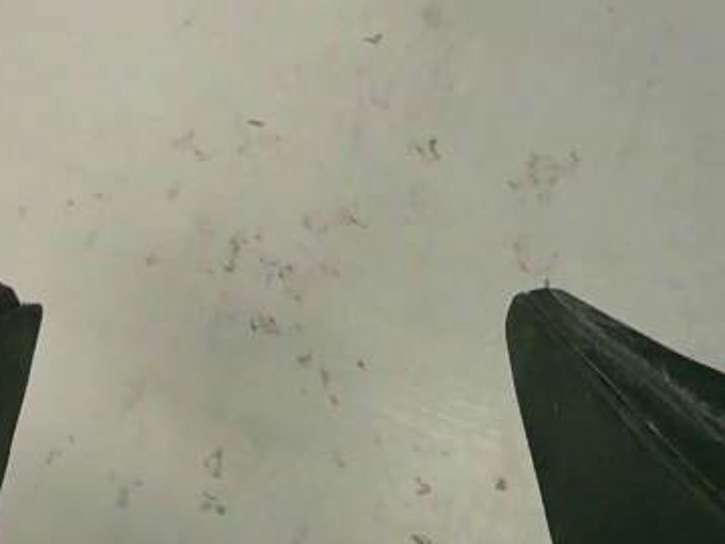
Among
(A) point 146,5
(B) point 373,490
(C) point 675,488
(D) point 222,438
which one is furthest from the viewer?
(A) point 146,5

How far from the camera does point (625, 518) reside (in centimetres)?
10.8

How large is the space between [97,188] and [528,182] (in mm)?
299

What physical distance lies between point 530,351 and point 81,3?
643 millimetres

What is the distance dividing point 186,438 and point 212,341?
0.183 ft

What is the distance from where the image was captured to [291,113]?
1.799 ft

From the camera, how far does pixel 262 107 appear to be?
55.9 cm

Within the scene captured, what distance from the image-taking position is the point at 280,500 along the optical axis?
1.470 ft

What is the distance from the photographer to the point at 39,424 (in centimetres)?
53.0

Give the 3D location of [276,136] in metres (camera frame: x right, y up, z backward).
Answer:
(-0.054, 0.086, -0.544)

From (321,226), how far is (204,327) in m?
0.090

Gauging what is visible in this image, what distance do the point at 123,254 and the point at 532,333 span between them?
0.453 metres

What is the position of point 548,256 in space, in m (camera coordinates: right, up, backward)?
(0.091, 0.008, -0.443)

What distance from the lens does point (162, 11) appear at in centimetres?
64.0

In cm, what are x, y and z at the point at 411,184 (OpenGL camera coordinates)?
(2.7, 4.9, -49.1)

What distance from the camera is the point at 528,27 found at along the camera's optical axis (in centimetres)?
50.1

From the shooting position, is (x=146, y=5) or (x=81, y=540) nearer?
(x=81, y=540)

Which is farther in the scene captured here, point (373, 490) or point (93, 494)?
point (93, 494)

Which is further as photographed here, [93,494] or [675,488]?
[93,494]

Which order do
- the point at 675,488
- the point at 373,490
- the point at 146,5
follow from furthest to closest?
the point at 146,5, the point at 373,490, the point at 675,488

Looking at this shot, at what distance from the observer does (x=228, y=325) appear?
0.503 metres

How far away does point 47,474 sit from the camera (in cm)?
51.2

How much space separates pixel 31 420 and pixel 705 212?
0.399 m
